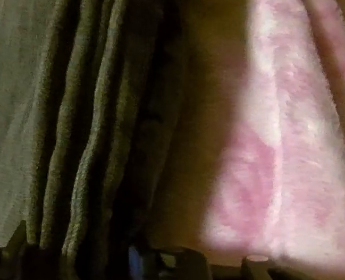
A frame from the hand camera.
If you stretched a string from the spot at (x=86, y=23) straight to the spot at (x=70, y=56), how long would it be? Use a full sentence.
The real-world distance between the spot at (x=86, y=23) and the spot at (x=70, y=56) is approximately 0.012 meters.
Depth to the spot at (x=178, y=63), please. Use a full sentence.
Seen from the camera, the spot at (x=178, y=63) lies at a depth of 0.139 meters.
What's the camera depth reading for the spot at (x=86, y=23)? Use a full sentence.
In camera coordinates, the spot at (x=86, y=23) has a depth of 0.118 meters.
Work out how far the spot at (x=104, y=173) is from the camera's viewpoint. Use a full sentence.
Looking through the camera, the spot at (x=104, y=173) is about 0.119 meters away.
the camera and the spot at (x=146, y=10) less than 0.08 meters apart? (Y/N)
N
